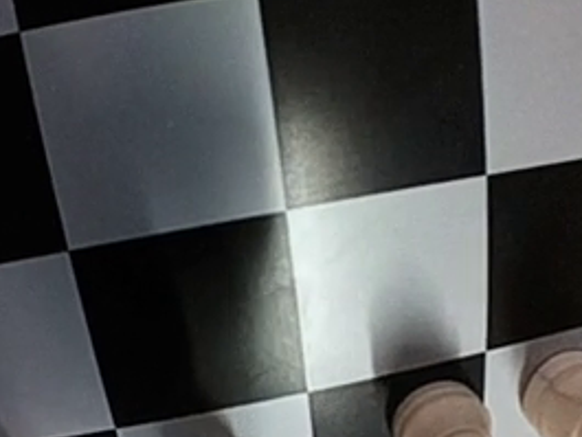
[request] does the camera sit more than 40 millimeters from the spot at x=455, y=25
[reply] yep
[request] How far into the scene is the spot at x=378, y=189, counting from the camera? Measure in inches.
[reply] approx. 4.3 inches
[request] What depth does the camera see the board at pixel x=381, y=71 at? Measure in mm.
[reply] approx. 103 millimeters
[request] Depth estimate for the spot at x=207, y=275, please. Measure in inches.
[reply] approx. 4.3 inches
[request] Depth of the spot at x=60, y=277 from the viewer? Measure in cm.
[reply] approx. 10.4 centimeters
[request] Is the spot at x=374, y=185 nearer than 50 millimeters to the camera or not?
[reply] nope
